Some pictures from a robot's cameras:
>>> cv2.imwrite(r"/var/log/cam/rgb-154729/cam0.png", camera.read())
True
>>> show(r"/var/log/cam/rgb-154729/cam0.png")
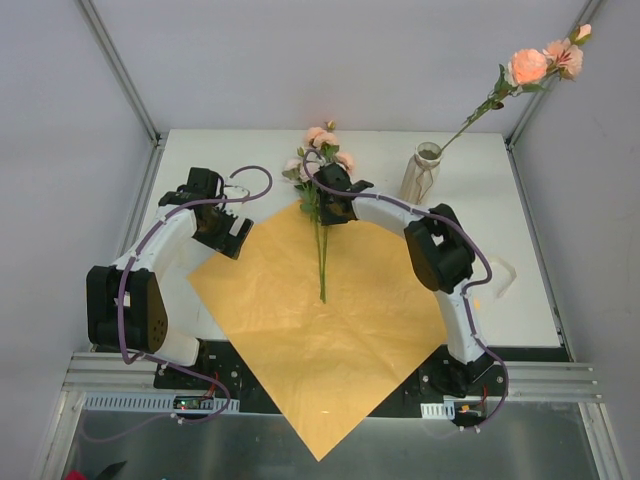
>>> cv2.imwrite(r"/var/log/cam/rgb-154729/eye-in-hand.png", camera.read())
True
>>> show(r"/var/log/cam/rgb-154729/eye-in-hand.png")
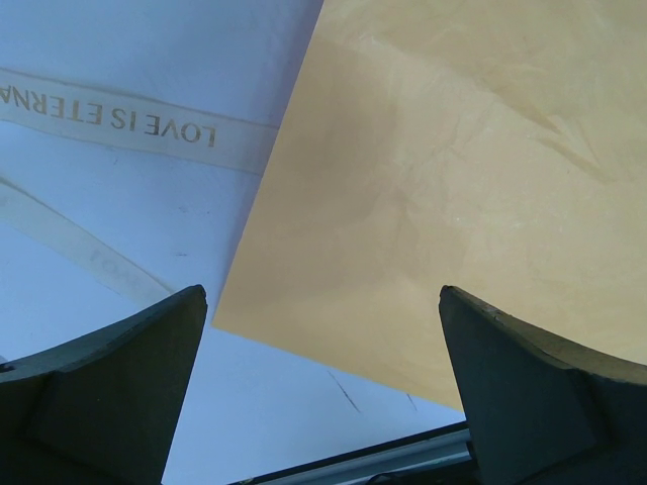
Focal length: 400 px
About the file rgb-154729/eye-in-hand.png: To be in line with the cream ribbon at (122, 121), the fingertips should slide 98 mm left.
